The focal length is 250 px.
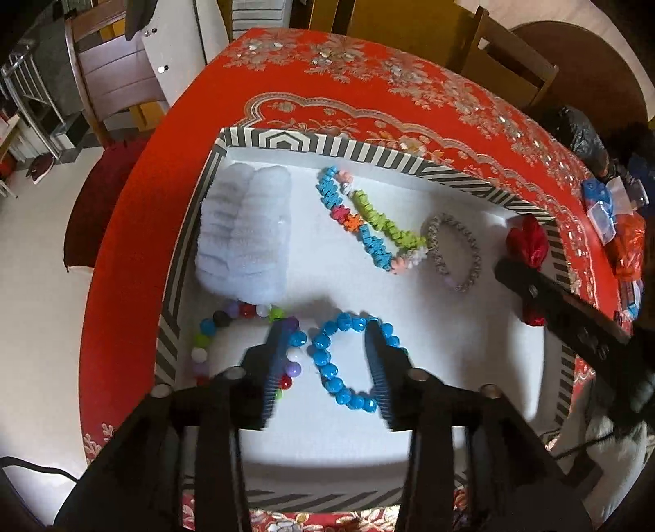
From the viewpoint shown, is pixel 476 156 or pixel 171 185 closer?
pixel 171 185

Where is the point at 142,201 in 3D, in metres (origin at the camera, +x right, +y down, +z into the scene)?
(-0.143, -0.052, 0.156)

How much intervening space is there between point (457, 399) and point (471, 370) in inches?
4.72

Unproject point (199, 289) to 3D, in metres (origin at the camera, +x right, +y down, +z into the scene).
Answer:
(-0.076, 0.013, 0.139)

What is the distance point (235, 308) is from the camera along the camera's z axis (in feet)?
0.456

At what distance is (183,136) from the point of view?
0.180m

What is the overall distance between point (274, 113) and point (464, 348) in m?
0.256

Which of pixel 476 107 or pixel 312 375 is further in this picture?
pixel 476 107

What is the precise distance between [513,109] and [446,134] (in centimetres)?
33.3

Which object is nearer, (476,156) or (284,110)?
(284,110)

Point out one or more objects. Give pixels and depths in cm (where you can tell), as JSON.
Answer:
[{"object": "star-bead necklace", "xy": [369, 219]}, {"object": "striped box", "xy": [311, 144], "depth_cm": 15.9}, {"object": "grey woven bracelet", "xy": [455, 254]}, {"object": "fluffy white scrunchie", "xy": [244, 229], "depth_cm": 12.2}, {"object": "mixed-colour bead bracelet", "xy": [242, 315]}, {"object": "red floral cloth", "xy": [369, 82], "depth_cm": 24.4}]

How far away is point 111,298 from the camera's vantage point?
0.132 m

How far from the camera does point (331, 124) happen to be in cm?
20.7

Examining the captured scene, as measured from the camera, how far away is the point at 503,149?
261 millimetres

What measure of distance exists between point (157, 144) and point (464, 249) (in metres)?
0.287

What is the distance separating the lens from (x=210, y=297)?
141 millimetres

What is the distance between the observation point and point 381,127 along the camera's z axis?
217 millimetres

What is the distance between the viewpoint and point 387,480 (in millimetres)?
125
